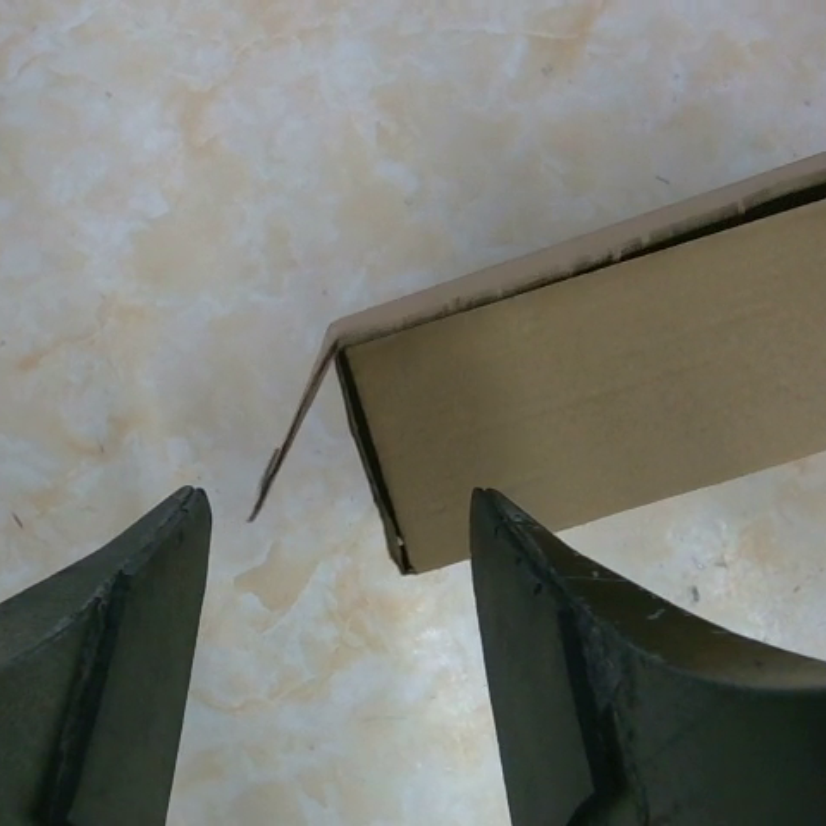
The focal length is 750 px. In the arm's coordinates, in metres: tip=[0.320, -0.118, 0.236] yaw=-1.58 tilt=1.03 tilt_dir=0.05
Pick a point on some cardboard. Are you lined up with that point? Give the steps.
Cardboard: pixel (814, 308)
Going straight down, the gripper lands at: (377, 521)
Error right in the picture ≈ 0.118 m
Error up in the picture ≈ 0.051 m
Picture right, in the arm's axes = (cos(yaw), sin(yaw)) = (cos(-1.58), sin(-1.58)) = (-0.009, -1.000)
Picture up, in the arm's axes = (-sin(yaw), cos(yaw)) = (1.000, -0.009)
Move = error right · picture right + error up · picture up = 0.118 · (-0.009, -1.000) + 0.051 · (1.000, -0.009) = (0.050, -0.118) m
Target = tip + move = (0.320, -0.118) + (0.050, -0.118) = (0.370, -0.236) m
Length of the move = √(0.050² + (-0.118)²) = 0.128 m
Lined up (within 0.02 m)? 0.128 ≥ 0.02, so no
